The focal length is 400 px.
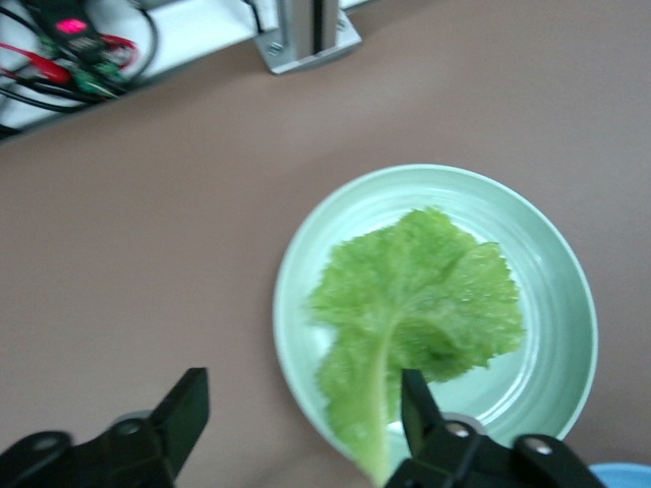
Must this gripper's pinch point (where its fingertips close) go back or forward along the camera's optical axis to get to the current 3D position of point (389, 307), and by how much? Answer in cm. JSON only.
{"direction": "forward", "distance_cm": 8.2}

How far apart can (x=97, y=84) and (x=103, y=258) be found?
14.4 centimetres

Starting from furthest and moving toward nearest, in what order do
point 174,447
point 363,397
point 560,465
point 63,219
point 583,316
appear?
point 63,219 → point 583,316 → point 363,397 → point 174,447 → point 560,465

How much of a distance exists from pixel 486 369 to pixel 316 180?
0.574ft

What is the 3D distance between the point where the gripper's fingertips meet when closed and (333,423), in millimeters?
69

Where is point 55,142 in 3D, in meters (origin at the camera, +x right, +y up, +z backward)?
(-0.208, 0.080, -0.297)

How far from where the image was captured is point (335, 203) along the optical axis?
262 millimetres

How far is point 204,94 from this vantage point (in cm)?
31.4

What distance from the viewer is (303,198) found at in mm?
289

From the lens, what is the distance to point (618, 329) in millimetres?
268

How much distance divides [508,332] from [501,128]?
6.59 inches

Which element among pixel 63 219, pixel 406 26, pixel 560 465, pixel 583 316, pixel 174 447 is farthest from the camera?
pixel 406 26

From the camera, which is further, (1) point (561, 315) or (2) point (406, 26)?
(2) point (406, 26)

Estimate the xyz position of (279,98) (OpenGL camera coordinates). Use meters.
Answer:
(-0.040, 0.120, -0.314)

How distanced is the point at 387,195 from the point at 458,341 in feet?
0.353

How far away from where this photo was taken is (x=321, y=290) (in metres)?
0.258

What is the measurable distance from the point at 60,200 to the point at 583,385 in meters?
0.369

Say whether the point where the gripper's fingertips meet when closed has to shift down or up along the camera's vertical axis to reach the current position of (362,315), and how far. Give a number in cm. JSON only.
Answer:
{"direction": "up", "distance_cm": 2.0}

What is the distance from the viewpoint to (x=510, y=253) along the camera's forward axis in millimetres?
275

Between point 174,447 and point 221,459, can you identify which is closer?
point 174,447

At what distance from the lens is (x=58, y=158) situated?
11.54 inches

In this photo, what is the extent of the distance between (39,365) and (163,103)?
8.12 inches

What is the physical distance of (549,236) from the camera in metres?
0.264

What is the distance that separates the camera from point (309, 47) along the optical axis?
304mm

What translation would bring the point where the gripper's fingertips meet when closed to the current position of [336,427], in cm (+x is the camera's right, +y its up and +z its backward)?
(1.5, -3.8, -5.6)

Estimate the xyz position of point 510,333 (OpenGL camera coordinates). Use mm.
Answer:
(110, -52, -237)

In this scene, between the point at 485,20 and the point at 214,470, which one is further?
the point at 485,20
